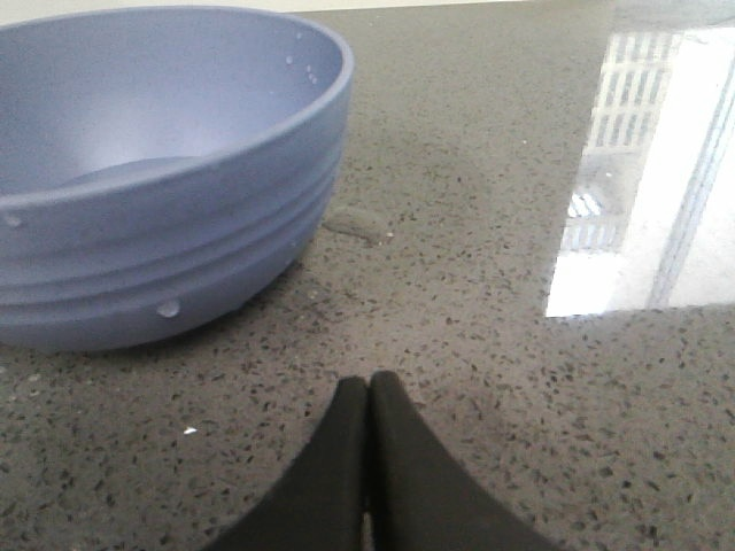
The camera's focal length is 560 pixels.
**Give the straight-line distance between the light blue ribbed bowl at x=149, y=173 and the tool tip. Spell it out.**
sixty-eight millimetres

